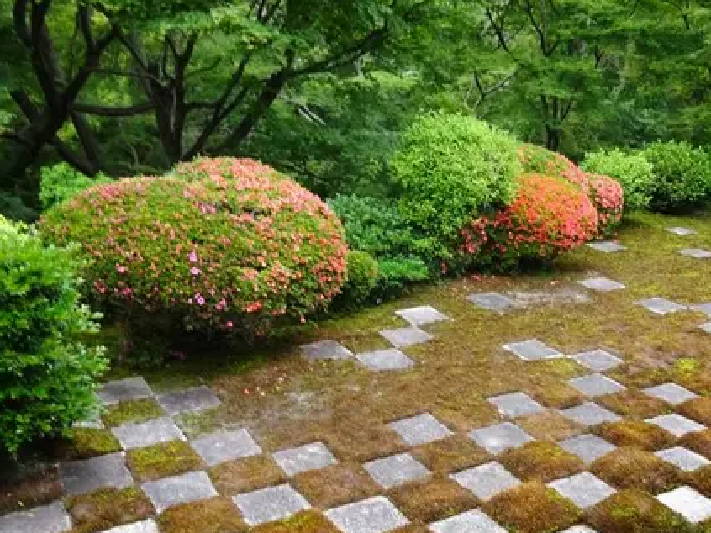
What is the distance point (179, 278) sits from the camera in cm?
479

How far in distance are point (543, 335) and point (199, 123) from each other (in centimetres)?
587

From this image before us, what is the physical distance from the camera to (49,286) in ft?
12.4

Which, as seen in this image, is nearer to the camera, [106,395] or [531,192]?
[106,395]

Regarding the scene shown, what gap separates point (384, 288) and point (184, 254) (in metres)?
2.12

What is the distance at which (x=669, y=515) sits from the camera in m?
3.31

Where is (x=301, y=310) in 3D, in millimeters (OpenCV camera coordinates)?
(-354, 291, 5261)

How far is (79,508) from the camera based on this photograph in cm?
353

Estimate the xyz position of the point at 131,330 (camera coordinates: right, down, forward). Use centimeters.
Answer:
(-143, 41, 517)

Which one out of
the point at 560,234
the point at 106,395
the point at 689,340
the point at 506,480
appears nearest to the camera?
the point at 506,480

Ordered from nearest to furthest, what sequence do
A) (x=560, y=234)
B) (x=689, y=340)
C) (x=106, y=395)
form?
(x=106, y=395)
(x=689, y=340)
(x=560, y=234)

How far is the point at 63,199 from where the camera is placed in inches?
254

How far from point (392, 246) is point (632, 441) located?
3338mm

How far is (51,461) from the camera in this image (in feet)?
12.9

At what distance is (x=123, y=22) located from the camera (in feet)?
22.1

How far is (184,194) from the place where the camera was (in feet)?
17.1

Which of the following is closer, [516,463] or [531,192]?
[516,463]

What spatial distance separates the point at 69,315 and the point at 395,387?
6.49 ft

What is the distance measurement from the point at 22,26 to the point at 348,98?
3.17 m

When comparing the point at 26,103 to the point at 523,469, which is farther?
the point at 26,103

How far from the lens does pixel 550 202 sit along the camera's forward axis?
7.28 m

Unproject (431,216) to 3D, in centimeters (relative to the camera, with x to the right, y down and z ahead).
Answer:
(69, -46, 710)

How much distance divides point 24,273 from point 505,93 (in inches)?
397
